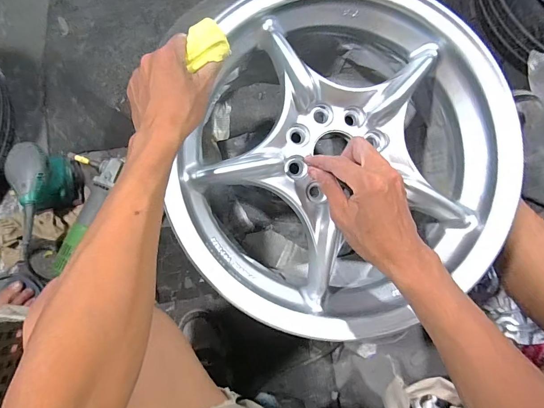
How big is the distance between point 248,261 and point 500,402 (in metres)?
0.262

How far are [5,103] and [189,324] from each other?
58.5 centimetres

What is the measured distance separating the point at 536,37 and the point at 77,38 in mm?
1022

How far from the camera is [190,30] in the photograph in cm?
36.3

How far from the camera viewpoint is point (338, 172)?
14.34 inches

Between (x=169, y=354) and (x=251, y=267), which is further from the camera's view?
(x=251, y=267)

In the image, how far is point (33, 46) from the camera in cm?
75.6

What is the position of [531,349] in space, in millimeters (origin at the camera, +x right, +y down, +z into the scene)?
(450, 252, 663)

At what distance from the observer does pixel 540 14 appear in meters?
0.728

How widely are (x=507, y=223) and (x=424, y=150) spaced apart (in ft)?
0.558

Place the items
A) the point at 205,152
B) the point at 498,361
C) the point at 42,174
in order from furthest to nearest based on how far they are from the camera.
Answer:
the point at 42,174
the point at 205,152
the point at 498,361

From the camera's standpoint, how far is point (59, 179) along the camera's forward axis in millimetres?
639

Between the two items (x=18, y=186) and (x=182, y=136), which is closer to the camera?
(x=182, y=136)

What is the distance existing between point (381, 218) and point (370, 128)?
13.5 cm

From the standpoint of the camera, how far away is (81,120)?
2.429 ft

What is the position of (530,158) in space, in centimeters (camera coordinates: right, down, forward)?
(49.5, -9.0, 70.7)

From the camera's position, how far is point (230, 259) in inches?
15.93

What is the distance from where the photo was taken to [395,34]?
0.433 meters

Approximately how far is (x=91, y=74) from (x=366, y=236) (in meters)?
0.745

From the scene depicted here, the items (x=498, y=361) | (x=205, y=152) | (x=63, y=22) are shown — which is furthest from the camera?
(x=63, y=22)

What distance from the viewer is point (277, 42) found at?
0.394 metres

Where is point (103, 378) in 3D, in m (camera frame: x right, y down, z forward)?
(-0.112, 0.115, 0.226)

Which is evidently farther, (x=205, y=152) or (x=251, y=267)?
(x=205, y=152)
